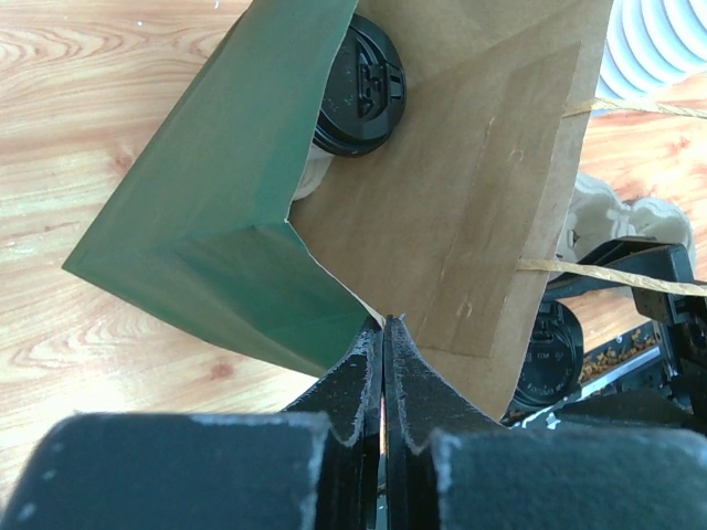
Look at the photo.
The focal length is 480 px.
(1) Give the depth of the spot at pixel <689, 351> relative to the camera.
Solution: 29.2 centimetres
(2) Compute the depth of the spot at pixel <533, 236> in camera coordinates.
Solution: 17.8 centimetres
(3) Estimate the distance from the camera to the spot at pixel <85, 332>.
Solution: 35.0 centimetres
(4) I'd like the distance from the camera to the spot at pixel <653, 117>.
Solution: 60.7 centimetres
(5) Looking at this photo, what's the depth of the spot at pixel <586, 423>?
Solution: 33.2 centimetres
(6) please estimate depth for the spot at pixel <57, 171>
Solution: 35.5 centimetres
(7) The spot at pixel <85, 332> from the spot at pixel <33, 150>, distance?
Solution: 13.4 centimetres
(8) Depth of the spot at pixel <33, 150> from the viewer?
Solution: 35.2 centimetres
